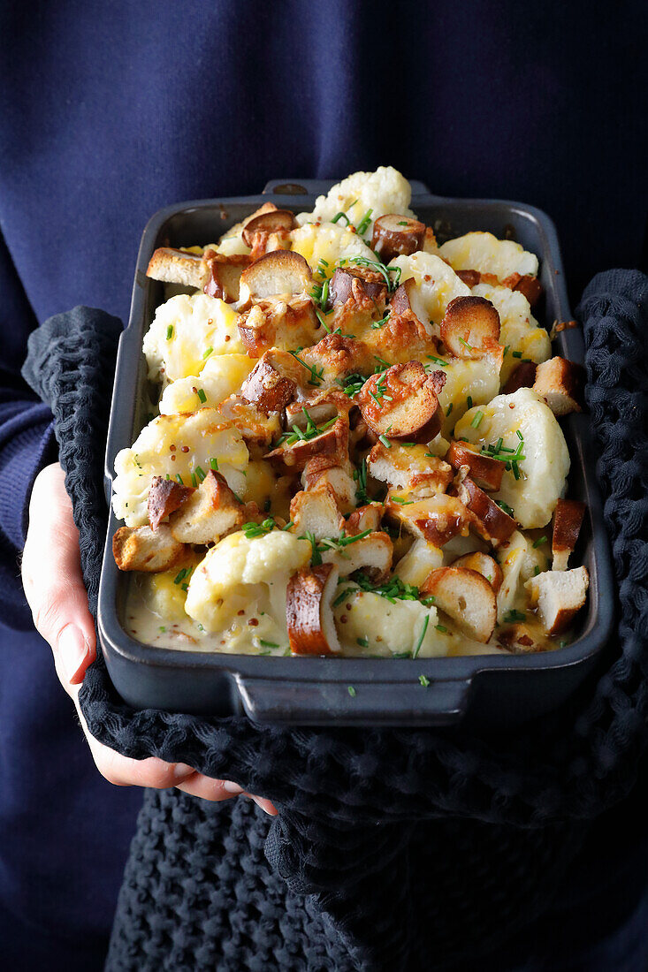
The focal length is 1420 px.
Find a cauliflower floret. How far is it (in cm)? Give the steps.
Pixel: (534, 451)
Endpoints: (499, 395), (550, 518)
Size in pixels = √((550 − 499)² + (518 − 395)²) = 133 px
Real size ≈ 5.6 cm
Depth = focal length × real size ÷ size in pixels = 1420 × 5.6 ÷ 133 = 59.8 cm
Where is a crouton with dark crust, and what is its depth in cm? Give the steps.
Pixel: (312, 611)
Endpoints: (311, 654), (313, 566)
Size in pixels = √((313 − 311)² + (654 − 566)²) = 88 px
Real size ≈ 3.3 cm
Depth = focal length × real size ÷ size in pixels = 1420 × 3.3 ÷ 88 = 53.2 cm
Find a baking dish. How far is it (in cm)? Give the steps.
Pixel: (351, 678)
Endpoints: (312, 184), (375, 725)
Size in pixels = √((375 − 312)² + (725 − 184)²) = 545 px
Real size ≈ 21.0 cm
Depth = focal length × real size ÷ size in pixels = 1420 × 21.0 ÷ 545 = 54.7 cm
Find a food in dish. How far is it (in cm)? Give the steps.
Pixel: (350, 444)
Endpoints: (335, 186), (366, 653)
Size in pixels = √((366 − 335)² + (653 − 186)²) = 468 px
Real size ≈ 19.7 cm
Depth = focal length × real size ÷ size in pixels = 1420 × 19.7 ÷ 468 = 59.8 cm
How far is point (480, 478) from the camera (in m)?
0.591
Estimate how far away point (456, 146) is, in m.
0.775
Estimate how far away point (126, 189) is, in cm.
80.2
